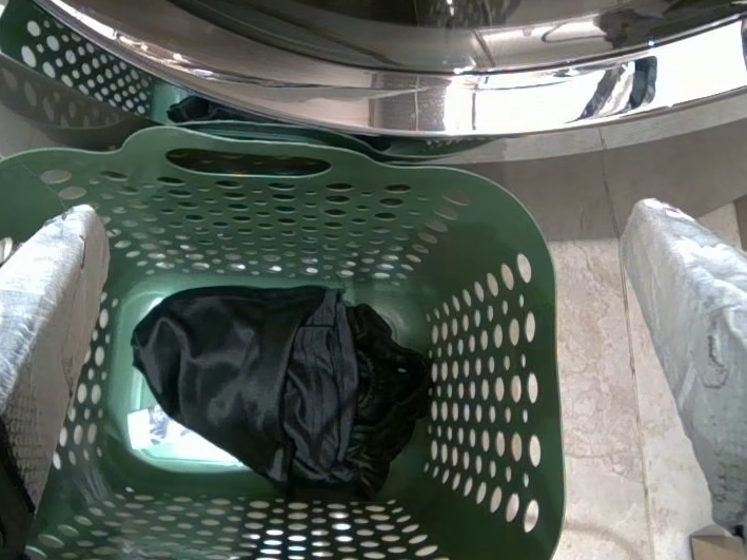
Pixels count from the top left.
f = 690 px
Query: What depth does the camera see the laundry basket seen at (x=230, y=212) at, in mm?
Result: ~527 millimetres
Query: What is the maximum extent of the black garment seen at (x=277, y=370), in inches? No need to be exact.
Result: ~10 inches
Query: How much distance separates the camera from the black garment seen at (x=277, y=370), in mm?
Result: ~591 millimetres
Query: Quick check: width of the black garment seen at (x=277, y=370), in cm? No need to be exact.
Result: ~18 centimetres
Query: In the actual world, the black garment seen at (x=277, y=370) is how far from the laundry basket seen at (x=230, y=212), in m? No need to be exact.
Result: ~0.15 metres
